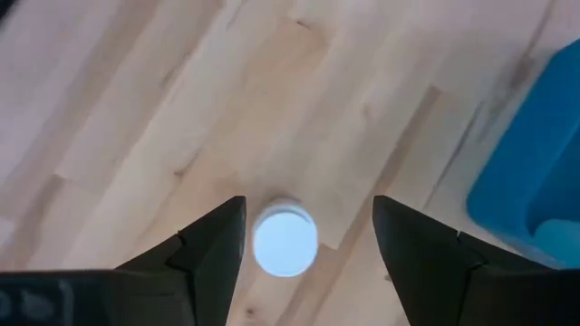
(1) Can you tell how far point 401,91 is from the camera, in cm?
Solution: 23.9cm
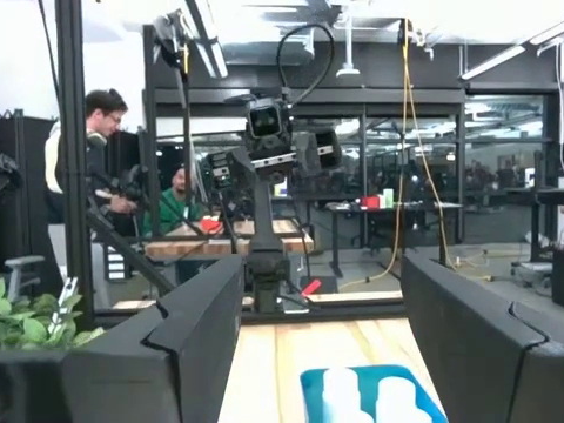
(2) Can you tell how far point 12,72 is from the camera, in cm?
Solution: 345.8cm
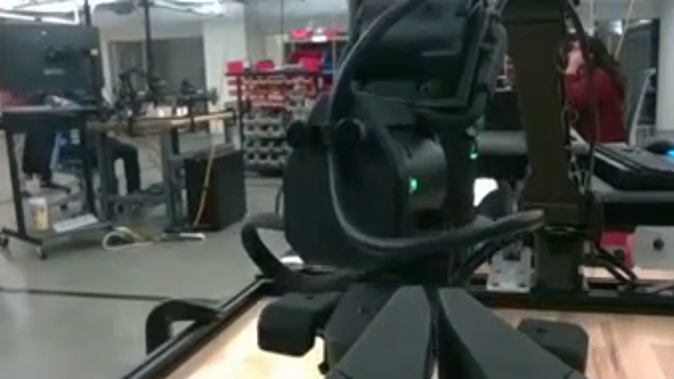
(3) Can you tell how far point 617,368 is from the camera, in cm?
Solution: 58.2cm
